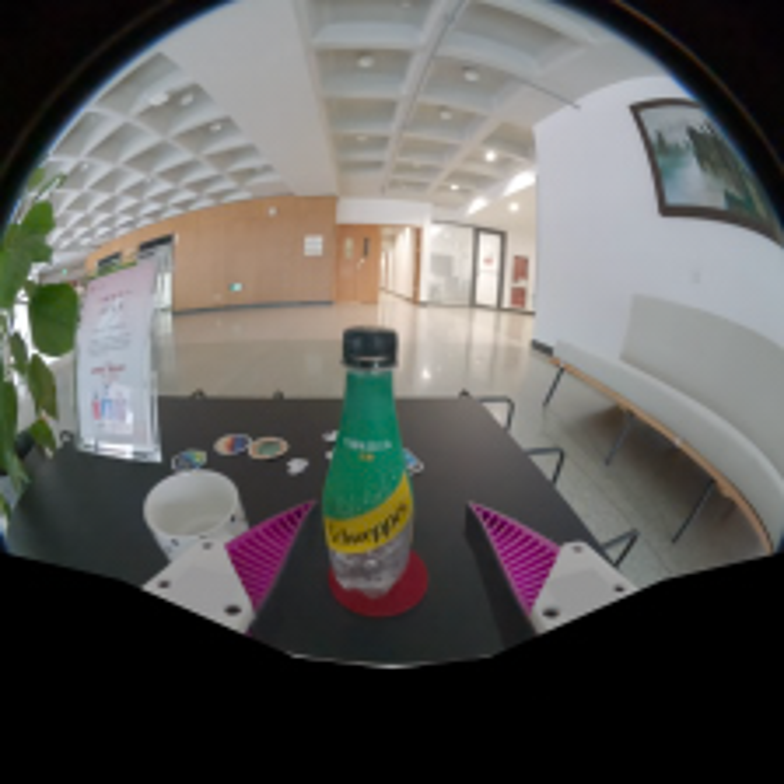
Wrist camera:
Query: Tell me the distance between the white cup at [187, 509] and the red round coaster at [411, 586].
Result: 8.4in
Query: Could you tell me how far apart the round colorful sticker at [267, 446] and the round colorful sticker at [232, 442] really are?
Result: 2.5in
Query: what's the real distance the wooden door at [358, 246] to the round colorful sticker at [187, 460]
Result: 281.5in
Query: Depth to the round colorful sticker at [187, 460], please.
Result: 14.5in
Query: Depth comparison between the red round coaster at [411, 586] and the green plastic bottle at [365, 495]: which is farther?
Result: the red round coaster
